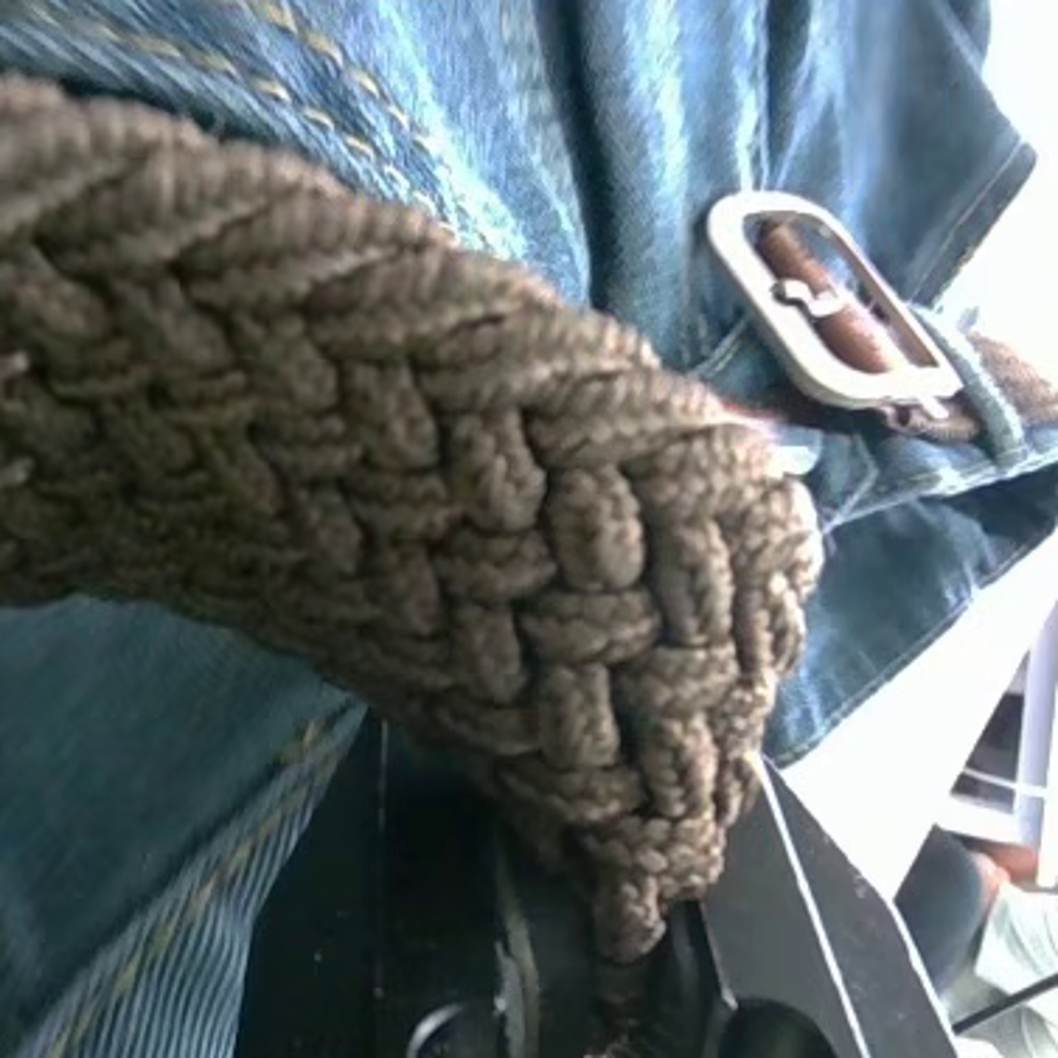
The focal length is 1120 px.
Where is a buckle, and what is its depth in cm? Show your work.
Location: (857, 363)
Endpoints: (729, 196), (899, 405)
Apparent size = √((899 − 729)² + (405 − 196)²) = 269 px
Physical size ≈ 4.8 cm
Distance = focal length × physical size / apparent size = 1120 × 4.8 / 269 = 20.0 cm
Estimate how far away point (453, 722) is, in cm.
6.2
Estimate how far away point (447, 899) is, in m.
0.06
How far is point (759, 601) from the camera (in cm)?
6.1
